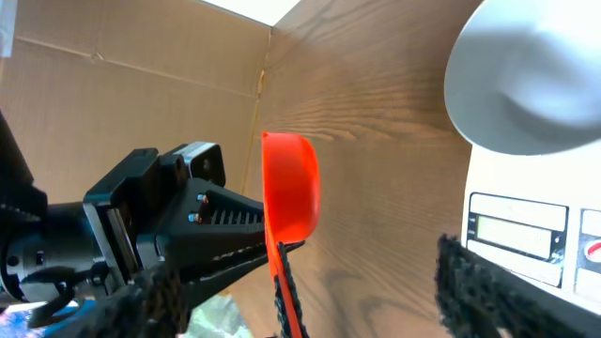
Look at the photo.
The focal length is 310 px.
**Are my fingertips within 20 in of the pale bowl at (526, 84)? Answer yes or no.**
Yes.

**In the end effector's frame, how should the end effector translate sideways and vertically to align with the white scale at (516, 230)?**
6.3 in to the right / 2.5 in down.

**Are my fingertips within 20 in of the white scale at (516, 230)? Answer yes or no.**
Yes.

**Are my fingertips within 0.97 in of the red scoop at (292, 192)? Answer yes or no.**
No.

